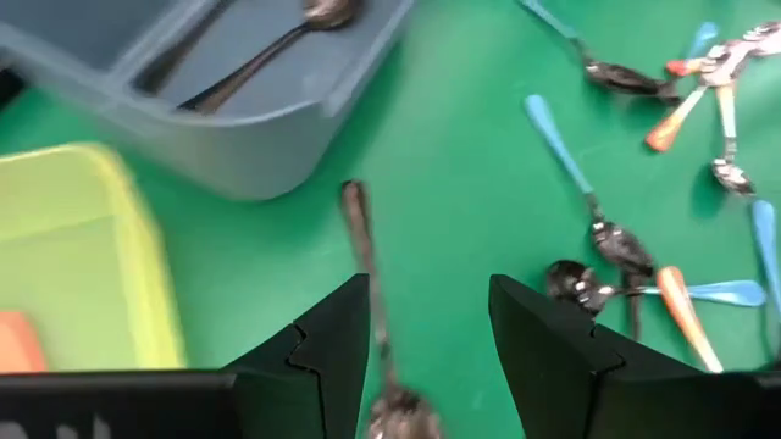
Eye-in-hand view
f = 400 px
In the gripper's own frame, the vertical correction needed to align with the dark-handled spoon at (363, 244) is 1.8 in down.
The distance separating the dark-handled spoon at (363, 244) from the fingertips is 6.0 in.
